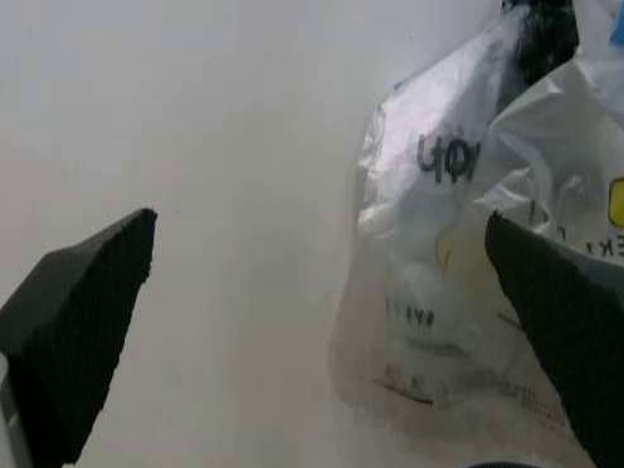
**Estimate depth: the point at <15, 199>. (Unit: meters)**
0.487 meters

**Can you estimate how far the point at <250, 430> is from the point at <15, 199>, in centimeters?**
37.9 centimeters

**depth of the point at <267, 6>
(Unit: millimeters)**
452 millimeters

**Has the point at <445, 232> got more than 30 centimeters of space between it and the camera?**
yep

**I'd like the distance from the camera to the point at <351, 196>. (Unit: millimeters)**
494 millimeters

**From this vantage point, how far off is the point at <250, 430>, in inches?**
21.8 inches

